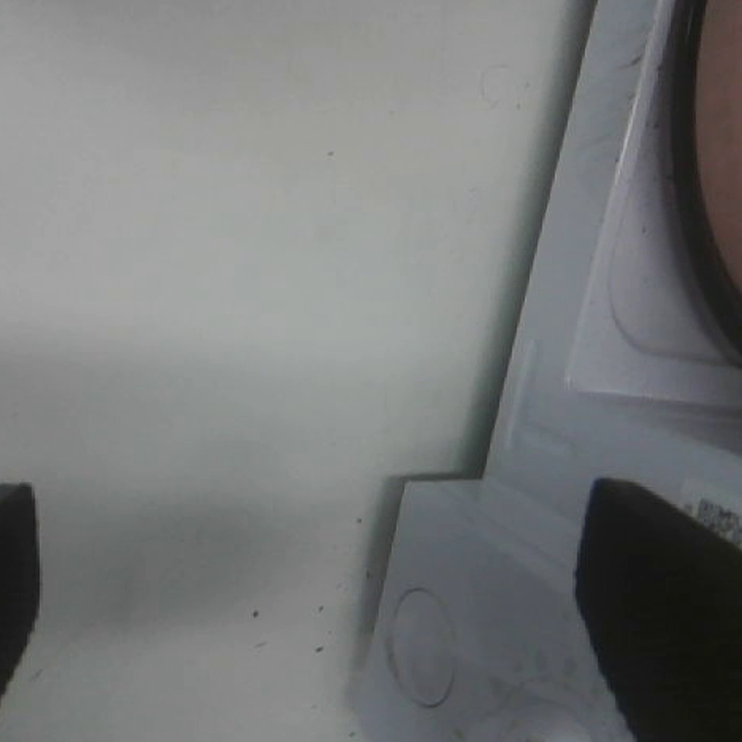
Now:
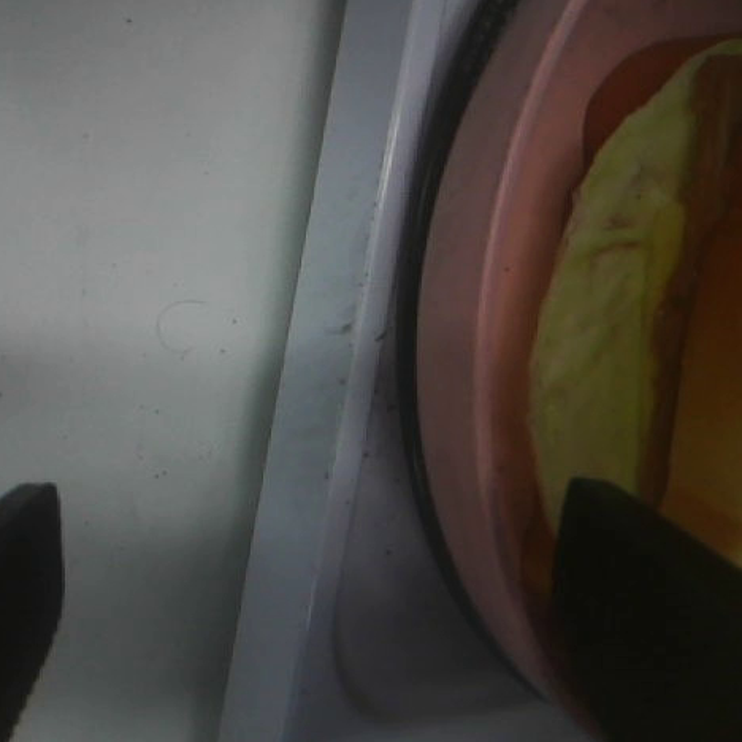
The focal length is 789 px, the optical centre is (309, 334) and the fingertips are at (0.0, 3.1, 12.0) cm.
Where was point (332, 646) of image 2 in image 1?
[608, 293]
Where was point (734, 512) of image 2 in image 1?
out of view
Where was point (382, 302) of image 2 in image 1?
[663, 40]
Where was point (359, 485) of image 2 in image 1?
[635, 172]
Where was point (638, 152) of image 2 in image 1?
out of view
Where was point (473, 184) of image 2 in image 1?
out of view
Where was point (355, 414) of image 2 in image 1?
[639, 118]
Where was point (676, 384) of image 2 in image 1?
out of view
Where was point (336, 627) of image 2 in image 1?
[610, 279]
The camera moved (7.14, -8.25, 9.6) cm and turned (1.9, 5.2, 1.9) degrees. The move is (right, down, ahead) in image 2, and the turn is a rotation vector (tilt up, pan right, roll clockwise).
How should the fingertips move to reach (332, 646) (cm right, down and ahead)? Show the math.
Same point in image 1: (608, 293)
Lens distortion: small
Without the rotation = (608, 293) rotated by (-1.9, -5.2, -1.9) degrees = (527, 312)
Disparity in y = 312 - 646 = -334 px
Pixels from centre = 312 - 334 = -22 px
Depth = (focal length · move down - pixels from centre · move ahead) / disparity = (789 · (-8.25) - (-22) · 9.6) / (-334) = (-6509.25 - (-211.2)) / (-334) = -6298.05 / (-334) = 18.9 cm
Right of the camera = (x - centre x) · depth / focal length = (332 - 309) · 18.9 / 789 = 0.6 cm
Down from the camera = (y - centre y) · depth / focal length = (646 - 334) · 18.9 / 789 = 7.5 cm
From the fingertips = (right, down, depth) - fingertips = (0.6, 7.5, 18.9) - (0.0, 3.1, 12.0) = (0.6, 4.4, 6.9) cm
Would the fingertips close on that exact spot? no
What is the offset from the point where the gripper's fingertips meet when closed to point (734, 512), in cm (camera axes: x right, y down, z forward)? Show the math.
Same point in image 1: out of view, so can't triangulate
Estimated depth ≈ 15.4 cm
Right of the camera = (x - centre x) · depth / focal length = (734 - 309) · 15.4 / 789 = 8.3 cm
Down from the camera = (y - centre y) · depth / focal length = (512 - 334) · 15.4 / 789 = 3.5 cm
From the fingertips = (right, down, depth) - fingertips = (8.3, 3.5, 15.4) - (0.0, 3.1, 12.0) = (8.3, 0.4, 3.4) cm
Would the fingertips close on that exact spot? no
